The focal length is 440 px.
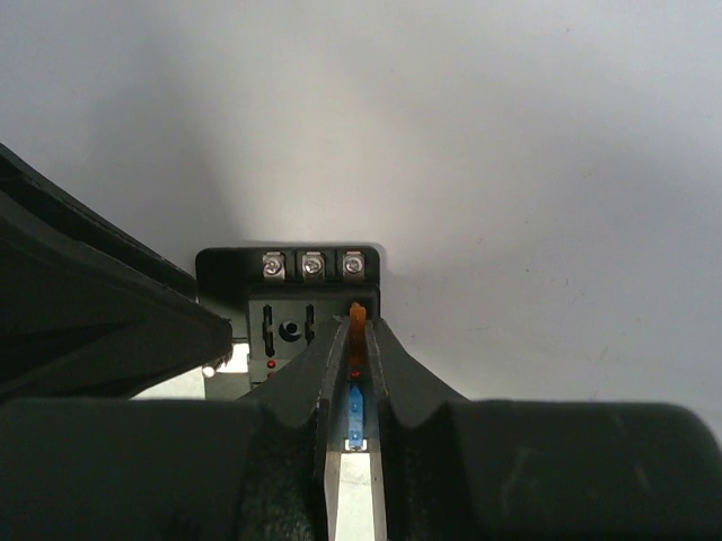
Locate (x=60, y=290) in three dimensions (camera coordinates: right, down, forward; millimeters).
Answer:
(-71, 4, 103)

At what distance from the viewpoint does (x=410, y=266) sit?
17.3 centimetres

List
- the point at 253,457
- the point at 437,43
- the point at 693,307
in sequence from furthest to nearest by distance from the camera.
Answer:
1. the point at 693,307
2. the point at 437,43
3. the point at 253,457

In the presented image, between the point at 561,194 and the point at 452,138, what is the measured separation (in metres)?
0.05

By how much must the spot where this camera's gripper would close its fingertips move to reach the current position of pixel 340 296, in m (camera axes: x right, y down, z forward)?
(-0.003, -0.010, 0.005)

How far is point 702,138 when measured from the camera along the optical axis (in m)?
0.17

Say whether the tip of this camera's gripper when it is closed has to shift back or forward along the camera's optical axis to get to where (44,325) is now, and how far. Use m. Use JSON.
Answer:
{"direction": "back", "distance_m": 0.044}

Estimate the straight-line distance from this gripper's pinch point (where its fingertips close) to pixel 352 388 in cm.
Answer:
2.1

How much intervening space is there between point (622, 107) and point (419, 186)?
8.1 cm

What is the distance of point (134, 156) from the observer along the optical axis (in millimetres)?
163

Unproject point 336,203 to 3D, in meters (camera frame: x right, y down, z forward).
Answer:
(-0.010, -0.026, 0.168)

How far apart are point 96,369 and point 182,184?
0.07 m

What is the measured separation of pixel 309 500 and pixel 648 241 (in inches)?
6.57

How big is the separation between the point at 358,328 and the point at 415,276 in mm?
38

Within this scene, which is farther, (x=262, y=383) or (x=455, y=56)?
(x=455, y=56)

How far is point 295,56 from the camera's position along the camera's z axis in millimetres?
158

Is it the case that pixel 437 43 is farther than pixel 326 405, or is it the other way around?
pixel 437 43

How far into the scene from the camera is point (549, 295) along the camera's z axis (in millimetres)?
176

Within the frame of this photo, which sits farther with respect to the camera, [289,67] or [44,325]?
[289,67]

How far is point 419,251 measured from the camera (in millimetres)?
172

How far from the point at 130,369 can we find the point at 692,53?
21.9 cm

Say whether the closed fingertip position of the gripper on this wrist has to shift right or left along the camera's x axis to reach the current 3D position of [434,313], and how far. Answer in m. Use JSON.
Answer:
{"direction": "right", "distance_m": 0.034}

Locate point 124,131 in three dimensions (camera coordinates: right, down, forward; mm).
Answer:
(-88, -52, 162)

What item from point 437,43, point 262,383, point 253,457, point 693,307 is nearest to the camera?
point 253,457

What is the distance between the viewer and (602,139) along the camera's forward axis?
0.543ft

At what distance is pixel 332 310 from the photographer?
6.07 inches

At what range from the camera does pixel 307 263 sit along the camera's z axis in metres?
0.16
